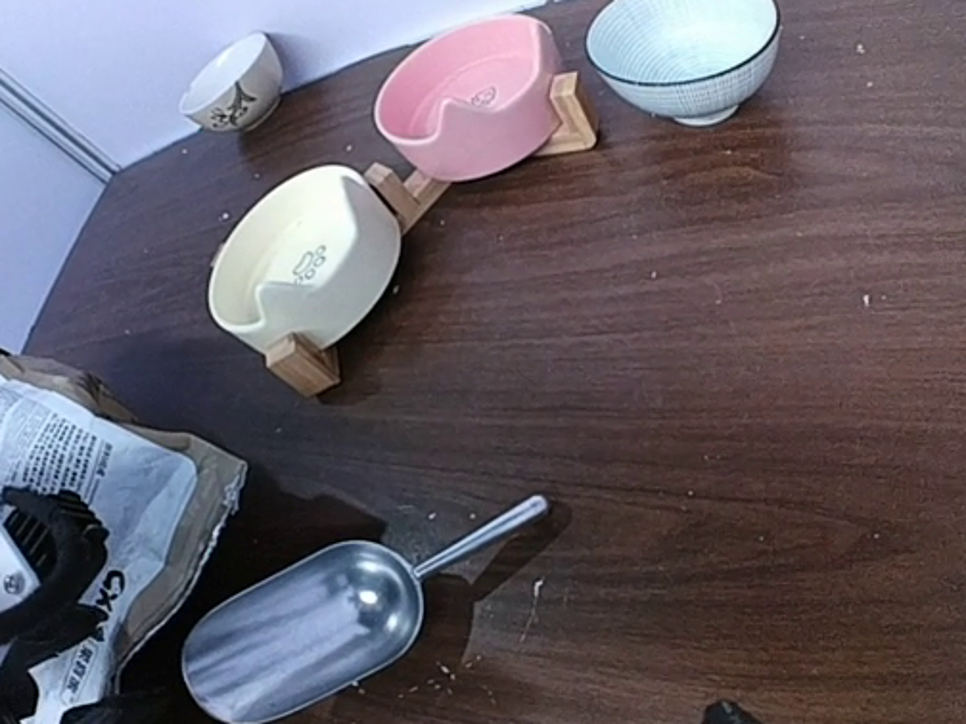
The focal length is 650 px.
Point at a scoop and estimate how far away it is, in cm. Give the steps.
Position in the image: (332, 619)
Endpoints: (340, 542), (399, 656)
Span in pixels = sqrt((399 - 340)**2 + (656 - 542)**2) = 128 px
True span ~ 5.6 cm
Distance = focal length * true span / span in pixels = 650 * 5.6 / 128 = 28.4 cm
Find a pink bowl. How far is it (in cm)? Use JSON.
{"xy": [464, 112], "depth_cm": 33.1}
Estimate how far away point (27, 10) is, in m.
0.59
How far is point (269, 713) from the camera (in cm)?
25.4
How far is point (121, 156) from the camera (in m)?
0.84
